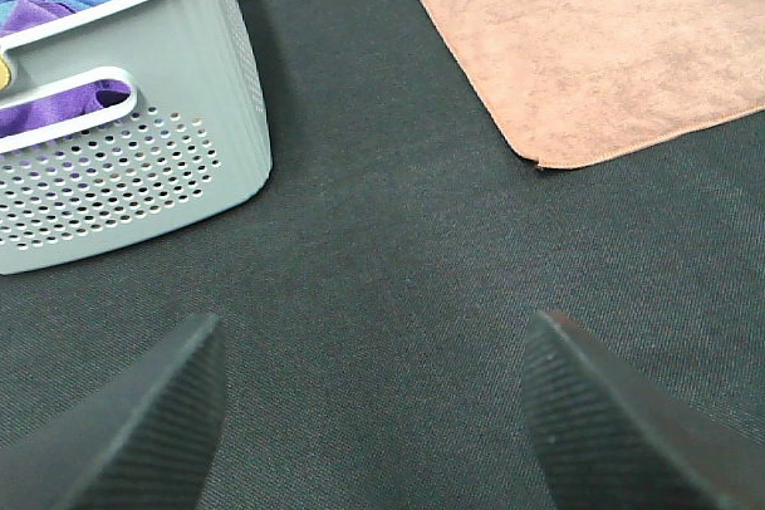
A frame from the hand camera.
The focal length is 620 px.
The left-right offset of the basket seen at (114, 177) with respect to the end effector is 16 cm left.
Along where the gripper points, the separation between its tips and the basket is 28 cm.
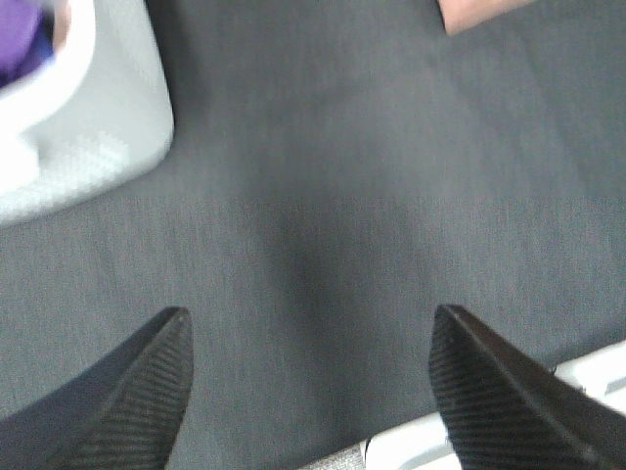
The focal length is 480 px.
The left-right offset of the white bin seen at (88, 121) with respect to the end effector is 12 cm left.
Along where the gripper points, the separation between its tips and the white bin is 17 cm.
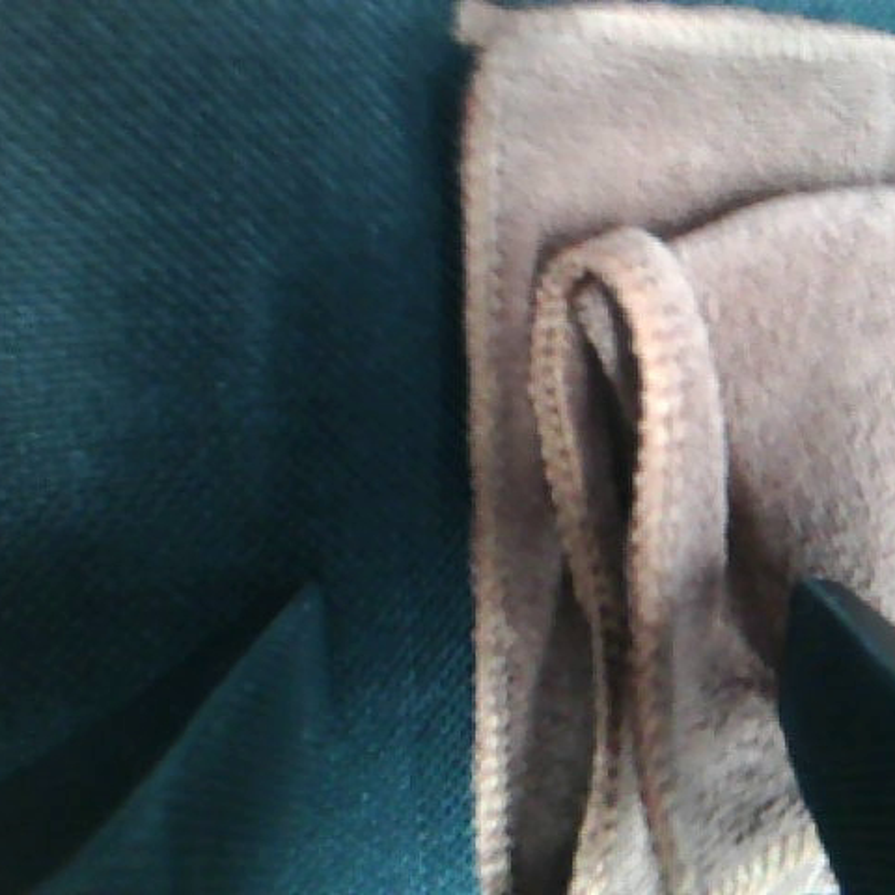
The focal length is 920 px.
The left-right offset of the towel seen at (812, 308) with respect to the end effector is 4 cm right.
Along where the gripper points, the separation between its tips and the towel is 3 cm.
